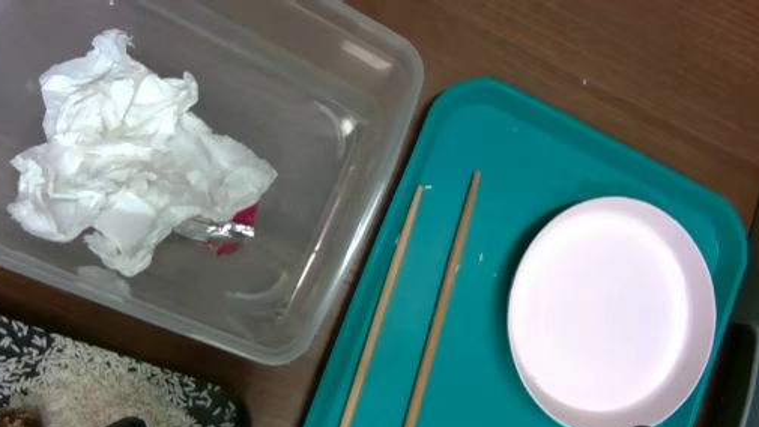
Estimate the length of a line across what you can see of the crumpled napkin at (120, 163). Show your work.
Real span ≈ 11.7 cm
Edges: (38, 236), (198, 95)
Apparent span = √((198 - 38)² + (236 - 95)²) = 213 px
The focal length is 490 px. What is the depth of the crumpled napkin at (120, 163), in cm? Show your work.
Depth = focal length × real span / apparent span = 490 × 11.7 / 213 = 26.9 cm
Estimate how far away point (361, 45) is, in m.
0.262
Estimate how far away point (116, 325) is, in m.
0.320
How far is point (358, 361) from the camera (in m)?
0.352
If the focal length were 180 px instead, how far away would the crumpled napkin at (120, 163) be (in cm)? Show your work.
Depth = focal length × real span / apparent span = 180 × 11.7 / 213 = 9.9 cm
